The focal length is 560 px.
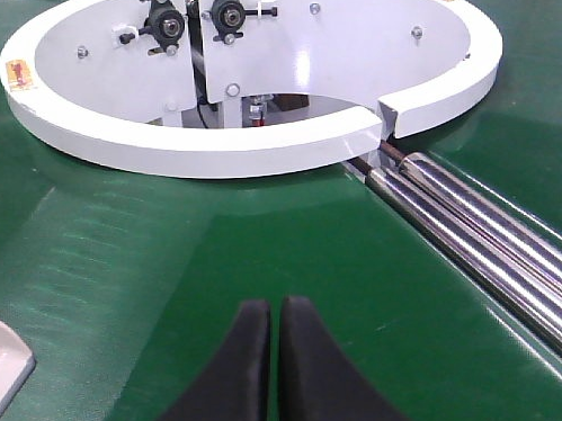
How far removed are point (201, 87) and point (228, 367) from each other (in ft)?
3.302

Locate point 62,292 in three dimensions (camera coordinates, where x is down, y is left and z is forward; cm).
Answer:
(6.2, 16.6, 42.2)

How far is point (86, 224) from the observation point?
0.484m

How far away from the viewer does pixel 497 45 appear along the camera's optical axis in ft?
2.300

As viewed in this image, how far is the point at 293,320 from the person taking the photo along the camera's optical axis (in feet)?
0.360

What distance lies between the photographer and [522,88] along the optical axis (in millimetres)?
702

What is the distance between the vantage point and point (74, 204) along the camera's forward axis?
506 mm

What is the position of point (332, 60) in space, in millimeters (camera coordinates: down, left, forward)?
(-278, -95, 1023)

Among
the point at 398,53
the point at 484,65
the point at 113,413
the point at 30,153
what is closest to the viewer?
the point at 113,413

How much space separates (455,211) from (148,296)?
0.927 ft

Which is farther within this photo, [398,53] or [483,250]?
[398,53]

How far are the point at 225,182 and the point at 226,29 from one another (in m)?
0.551

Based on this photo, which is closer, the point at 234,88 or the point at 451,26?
the point at 451,26

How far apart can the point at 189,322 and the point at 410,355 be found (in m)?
0.155

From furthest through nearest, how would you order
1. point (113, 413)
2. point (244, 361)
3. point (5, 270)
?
point (5, 270)
point (113, 413)
point (244, 361)

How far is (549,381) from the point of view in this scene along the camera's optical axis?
1.199 feet

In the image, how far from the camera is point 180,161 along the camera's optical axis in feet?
1.702

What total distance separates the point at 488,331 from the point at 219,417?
357mm

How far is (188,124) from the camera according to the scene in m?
1.074

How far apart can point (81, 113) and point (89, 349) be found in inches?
10.82

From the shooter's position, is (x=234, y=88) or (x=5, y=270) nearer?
(x=5, y=270)

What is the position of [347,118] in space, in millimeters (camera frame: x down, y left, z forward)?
(-91, -66, 551)

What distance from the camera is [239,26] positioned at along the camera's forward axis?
98.9 centimetres
